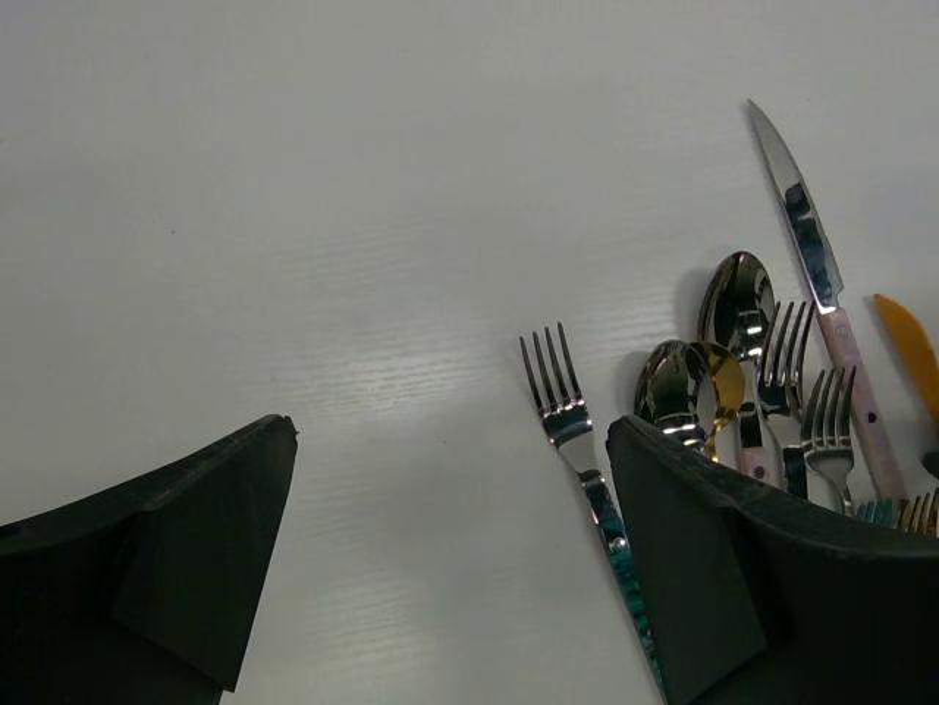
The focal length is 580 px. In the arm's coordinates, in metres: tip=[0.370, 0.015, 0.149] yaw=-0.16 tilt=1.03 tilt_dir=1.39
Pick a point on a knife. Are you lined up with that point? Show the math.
Knife: at (807, 231)
Where the gripper would land if it went straight down: (453, 431)
Offset right in the picture ≈ 0.185 m
Offset up in the picture ≈ 0.101 m
Picture right, in the arm's axes = (cos(yaw), sin(yaw)) = (cos(-0.16), sin(-0.16)) = (0.987, -0.159)
Picture up, in the arm's axes = (-sin(yaw), cos(yaw)) = (0.159, 0.987)
Move = offset right × picture right + offset up × picture up = 0.185 × (0.987, -0.159) + 0.101 × (0.159, 0.987) = (0.199, 0.070) m
New position = tip + move = (0.370, 0.015) + (0.199, 0.070) = (0.569, 0.085) m
Length of the move = √(0.199² + 0.070²) = 0.211 m
Lined up (within 0.02 m)? 0.211 ≥ 0.02, so no
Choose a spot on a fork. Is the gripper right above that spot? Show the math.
Fork: at (826, 448)
Where the gripper would land if it went straight down: (453, 431)
Offset right in the picture ≈ 0.188 m
Offset up in the picture ≈ -0.011 m
Picture right, in the arm's axes = (cos(yaw), sin(yaw)) = (cos(-0.16), sin(-0.16)) = (0.987, -0.159)
Picture up, in the arm's axes = (-sin(yaw), cos(yaw)) = (0.159, 0.987)
Move = offset right × picture right + offset up × picture up = 0.188 × (0.987, -0.159) + (-0.011) × (0.159, 0.987) = (0.184, -0.041) m
New position = tip + move = (0.370, 0.015) + (0.184, -0.041) = (0.554, -0.026) m
Length of the move = √(0.184² + (-0.041)²) = 0.189 m
Lined up (within 0.02 m)? 0.189 ≥ 0.02, so no
